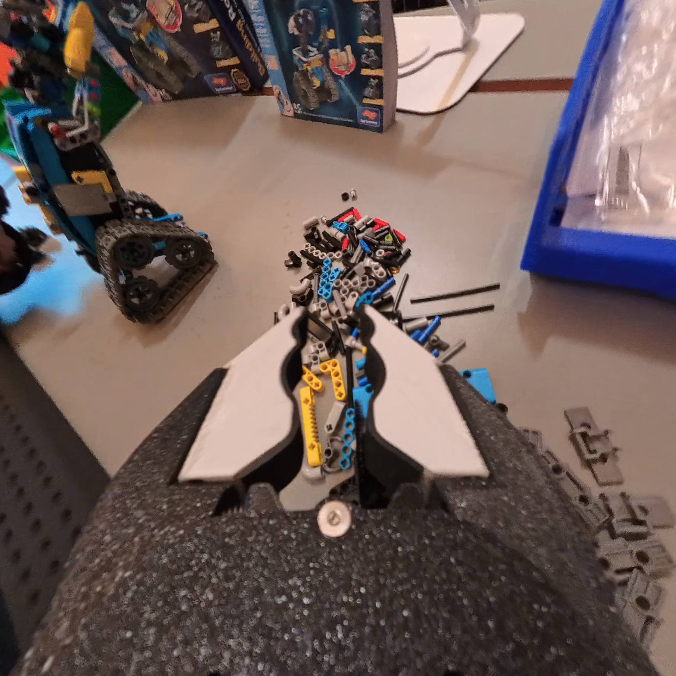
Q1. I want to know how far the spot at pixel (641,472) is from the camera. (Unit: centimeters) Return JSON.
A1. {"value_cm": 14.4}

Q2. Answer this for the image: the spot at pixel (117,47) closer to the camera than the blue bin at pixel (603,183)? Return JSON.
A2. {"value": false}

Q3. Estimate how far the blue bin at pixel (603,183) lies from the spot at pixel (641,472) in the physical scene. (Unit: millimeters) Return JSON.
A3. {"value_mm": 161}

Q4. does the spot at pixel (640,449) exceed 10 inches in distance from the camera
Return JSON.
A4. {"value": false}

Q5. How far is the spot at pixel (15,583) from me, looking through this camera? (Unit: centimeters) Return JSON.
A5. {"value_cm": 21.0}

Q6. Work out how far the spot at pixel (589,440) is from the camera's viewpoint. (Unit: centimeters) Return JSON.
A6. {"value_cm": 15.3}

